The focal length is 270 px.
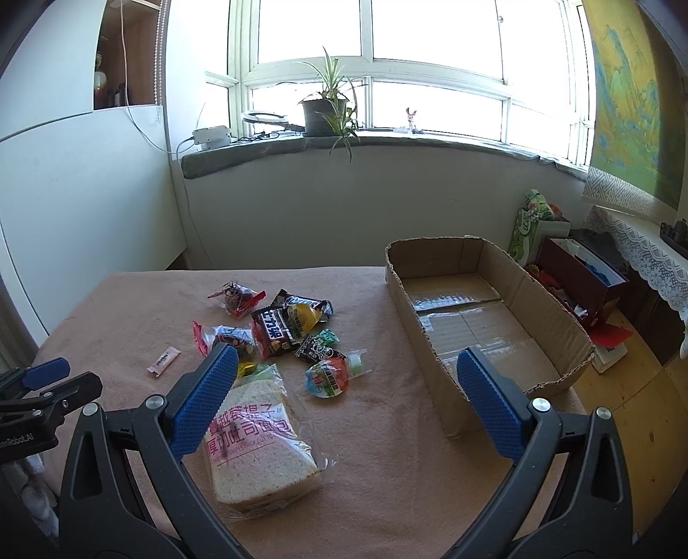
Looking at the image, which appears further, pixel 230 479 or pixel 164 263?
pixel 164 263

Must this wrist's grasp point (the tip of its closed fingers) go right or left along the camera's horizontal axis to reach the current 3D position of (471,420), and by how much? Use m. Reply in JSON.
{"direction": "right", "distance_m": 0.090}

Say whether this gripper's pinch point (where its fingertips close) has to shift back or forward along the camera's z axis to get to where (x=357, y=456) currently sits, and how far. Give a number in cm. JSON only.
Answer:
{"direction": "forward", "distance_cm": 4.3}

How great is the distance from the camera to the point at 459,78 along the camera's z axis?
111.6 cm

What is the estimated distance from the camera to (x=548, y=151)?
130.1 cm

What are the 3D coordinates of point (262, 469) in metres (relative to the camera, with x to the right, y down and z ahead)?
(-0.055, 0.131, 0.133)

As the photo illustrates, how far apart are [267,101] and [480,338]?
1.506 metres

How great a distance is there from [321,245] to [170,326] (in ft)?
1.879

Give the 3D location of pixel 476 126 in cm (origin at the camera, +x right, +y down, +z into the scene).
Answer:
(78.4, -86.8, 128.0)

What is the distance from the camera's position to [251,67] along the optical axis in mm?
1073

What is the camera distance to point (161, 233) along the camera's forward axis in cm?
67.7

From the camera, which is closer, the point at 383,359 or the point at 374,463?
the point at 374,463

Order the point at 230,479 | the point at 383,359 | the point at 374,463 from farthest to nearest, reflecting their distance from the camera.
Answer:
the point at 383,359
the point at 374,463
the point at 230,479

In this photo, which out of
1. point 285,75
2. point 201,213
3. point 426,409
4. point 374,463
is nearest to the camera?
point 374,463

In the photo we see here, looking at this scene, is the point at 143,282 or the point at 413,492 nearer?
the point at 413,492

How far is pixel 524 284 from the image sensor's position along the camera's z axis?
0.922 ft

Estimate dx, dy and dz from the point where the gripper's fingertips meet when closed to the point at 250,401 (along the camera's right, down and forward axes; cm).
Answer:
(-7.3, 6.2, 4.5)

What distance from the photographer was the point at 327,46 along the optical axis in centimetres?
106.3

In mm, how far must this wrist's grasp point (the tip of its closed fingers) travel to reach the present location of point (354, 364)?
126

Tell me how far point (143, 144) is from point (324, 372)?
77.5 centimetres

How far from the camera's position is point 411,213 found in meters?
0.781

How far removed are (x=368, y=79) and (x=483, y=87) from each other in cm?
69.7

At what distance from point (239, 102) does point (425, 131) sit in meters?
1.039

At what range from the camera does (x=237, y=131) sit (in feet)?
4.040

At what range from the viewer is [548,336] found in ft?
0.765

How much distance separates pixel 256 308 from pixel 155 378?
16.5cm

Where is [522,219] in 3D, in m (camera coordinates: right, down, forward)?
(0.605, -0.176, 0.749)
